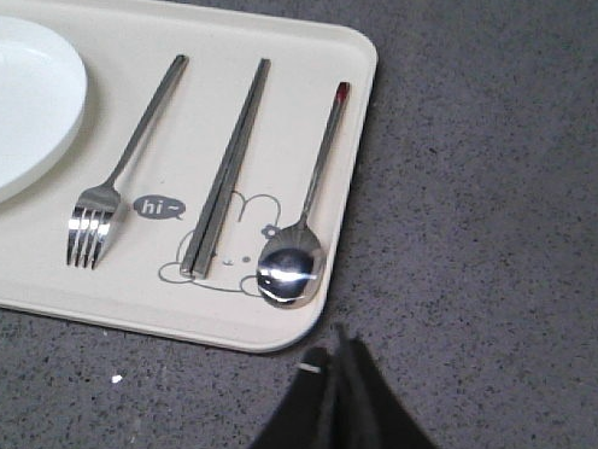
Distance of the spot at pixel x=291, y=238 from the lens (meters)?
0.334 meters.
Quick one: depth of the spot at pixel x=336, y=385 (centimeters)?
Its depth is about 9.5 centimeters.
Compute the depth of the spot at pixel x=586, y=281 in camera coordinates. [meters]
0.329 meters, roughly.
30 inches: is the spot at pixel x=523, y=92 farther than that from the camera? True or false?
False
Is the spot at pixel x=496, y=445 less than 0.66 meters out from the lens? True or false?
True
